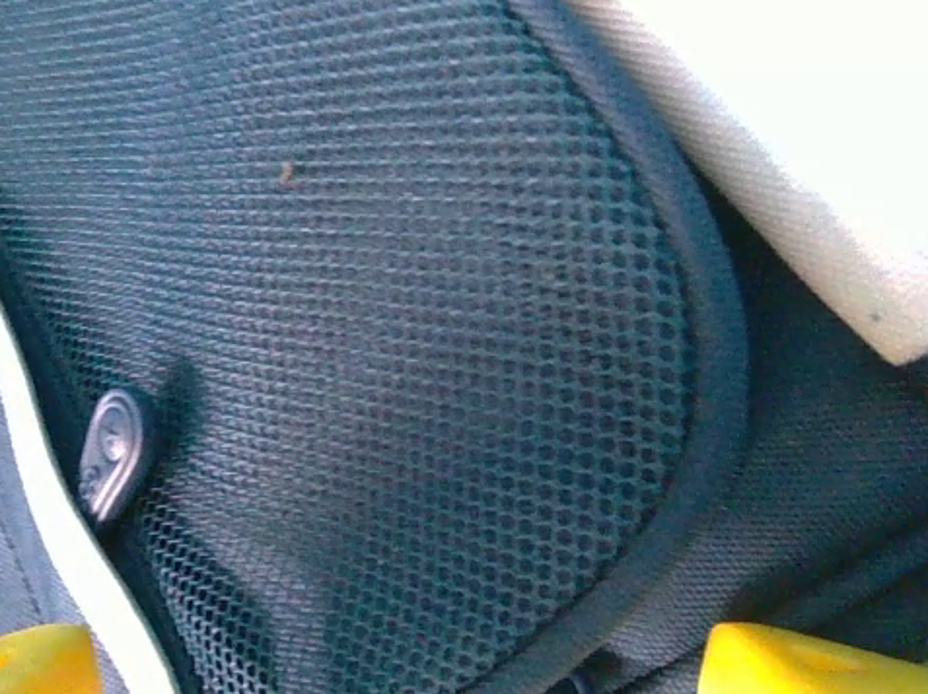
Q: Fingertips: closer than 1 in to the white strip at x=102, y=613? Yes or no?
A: no
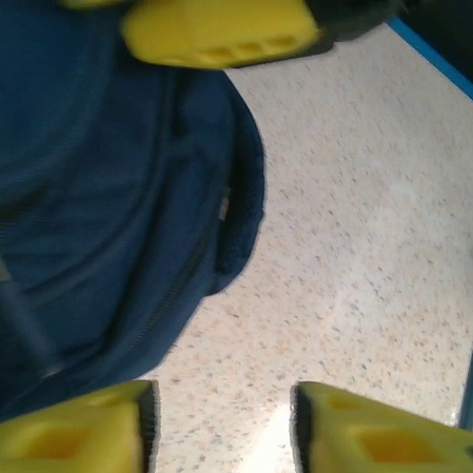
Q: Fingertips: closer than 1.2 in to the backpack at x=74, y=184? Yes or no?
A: no
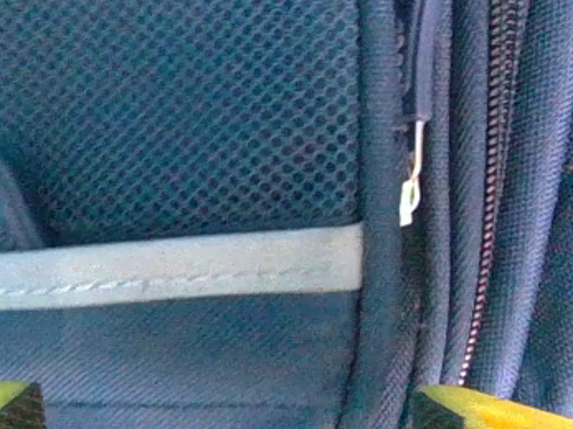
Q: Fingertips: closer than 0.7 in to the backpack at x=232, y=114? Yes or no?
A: no
